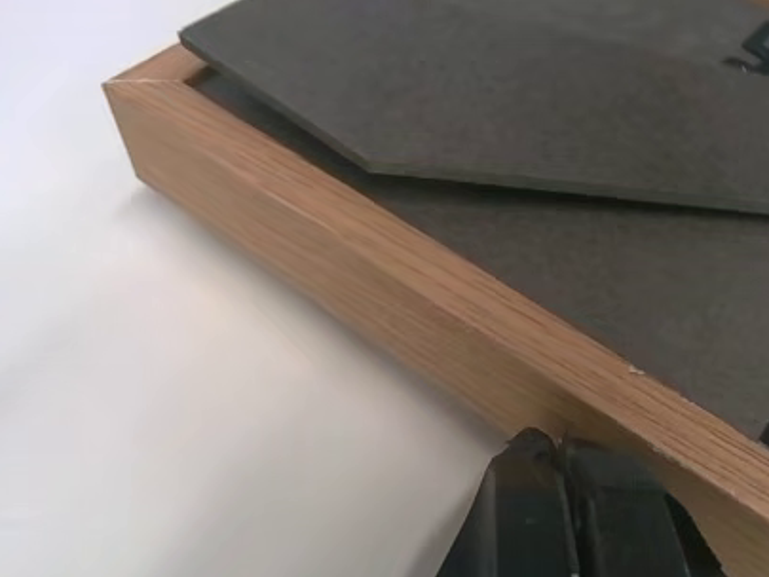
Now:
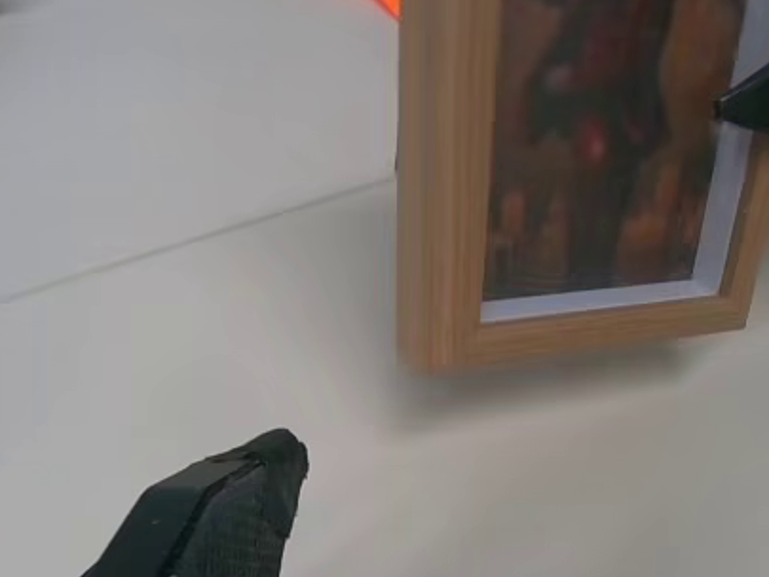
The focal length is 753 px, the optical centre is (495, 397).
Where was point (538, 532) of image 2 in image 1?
[349, 571]
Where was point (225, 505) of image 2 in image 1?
on the gripper
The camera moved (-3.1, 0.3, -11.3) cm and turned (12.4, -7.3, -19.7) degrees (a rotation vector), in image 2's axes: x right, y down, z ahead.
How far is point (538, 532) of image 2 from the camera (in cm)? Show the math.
Same point in image 1: (349, 571)
Lens distortion: small
Corrected for the turn = (349, 571) rotated by (-12.4, 7.3, 19.7) degrees = (358, 698)
Parallax in x = 358 − 538 = -180 px
Pixels from centre = 358 − 495 = -137 px
Depth = (focal length × move right − pixels from centre × move ahead) / parallax = (753 × (-3.1) − (-137) × (-11.3)) / (-180) = (-2334.3 − 1548.1) / (-180) = -3882.4 / (-180) = 21.6 cm
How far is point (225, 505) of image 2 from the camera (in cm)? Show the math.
Same point in image 1: it moves with the camera, so can't triangulate
Depth ≈ 7.8 cm
